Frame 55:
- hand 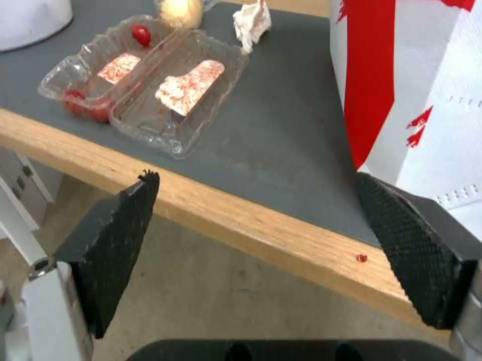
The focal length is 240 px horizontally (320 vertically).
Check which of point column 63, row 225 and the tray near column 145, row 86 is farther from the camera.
point column 63, row 225
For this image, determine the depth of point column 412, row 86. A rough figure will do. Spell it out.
sixteen centimetres
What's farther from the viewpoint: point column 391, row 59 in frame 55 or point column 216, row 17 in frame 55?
point column 216, row 17 in frame 55
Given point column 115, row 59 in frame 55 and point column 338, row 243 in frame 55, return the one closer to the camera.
point column 338, row 243 in frame 55
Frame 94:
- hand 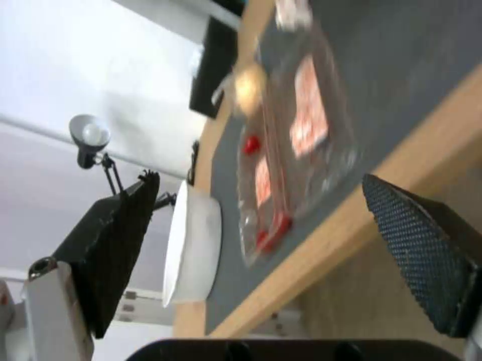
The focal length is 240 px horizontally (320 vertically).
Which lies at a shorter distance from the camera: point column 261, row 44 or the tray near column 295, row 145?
the tray near column 295, row 145
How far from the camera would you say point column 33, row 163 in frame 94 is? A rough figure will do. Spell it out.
one hundred ten centimetres
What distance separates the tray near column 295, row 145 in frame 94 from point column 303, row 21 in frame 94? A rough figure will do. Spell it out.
fifteen centimetres
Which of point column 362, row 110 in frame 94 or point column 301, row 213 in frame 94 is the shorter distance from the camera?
point column 362, row 110 in frame 94
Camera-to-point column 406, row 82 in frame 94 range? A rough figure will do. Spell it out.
twenty centimetres
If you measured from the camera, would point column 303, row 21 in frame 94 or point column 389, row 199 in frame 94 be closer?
point column 389, row 199 in frame 94
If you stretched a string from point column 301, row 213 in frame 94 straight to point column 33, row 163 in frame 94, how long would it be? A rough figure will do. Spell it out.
one hundred thirty centimetres
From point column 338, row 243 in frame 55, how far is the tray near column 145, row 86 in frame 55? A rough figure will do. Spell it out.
twenty-nine centimetres
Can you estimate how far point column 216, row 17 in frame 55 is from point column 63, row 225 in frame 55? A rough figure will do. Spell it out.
one hundred ten centimetres
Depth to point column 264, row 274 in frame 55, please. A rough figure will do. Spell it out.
ninety-nine centimetres
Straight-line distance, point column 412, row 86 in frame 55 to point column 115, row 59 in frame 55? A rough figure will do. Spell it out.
thirty-eight centimetres
